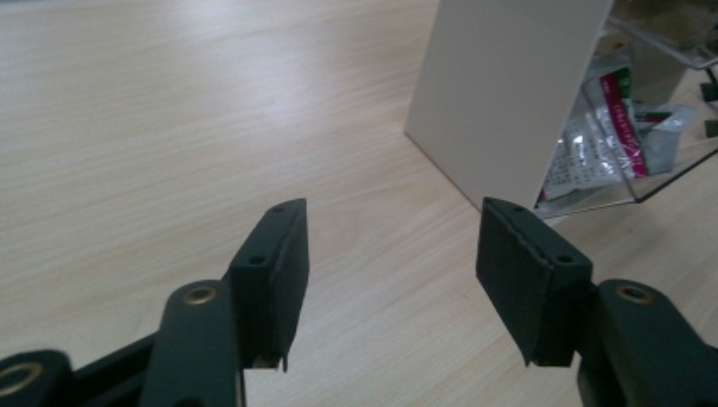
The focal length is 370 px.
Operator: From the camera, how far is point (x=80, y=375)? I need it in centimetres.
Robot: 5.7 cm.
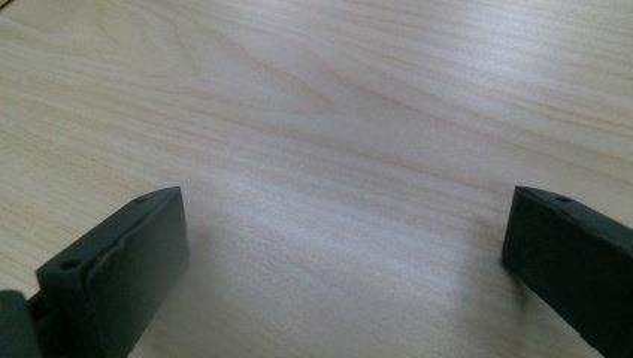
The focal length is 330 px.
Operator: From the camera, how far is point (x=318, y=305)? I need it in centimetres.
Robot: 10.3 cm.
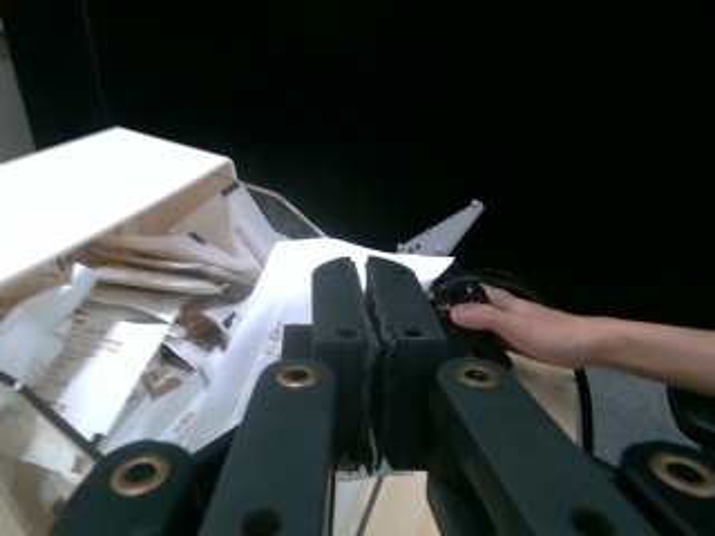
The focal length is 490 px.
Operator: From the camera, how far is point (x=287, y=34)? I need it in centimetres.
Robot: 106.8 cm.
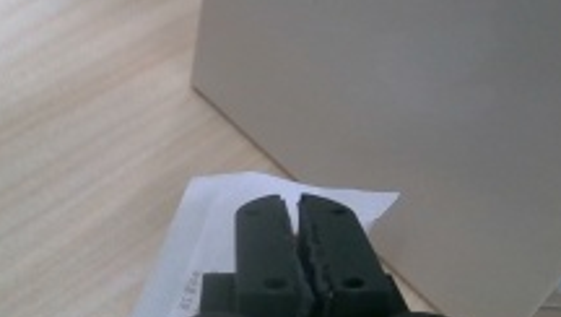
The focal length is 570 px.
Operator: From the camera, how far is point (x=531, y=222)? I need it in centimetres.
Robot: 12.6 cm.
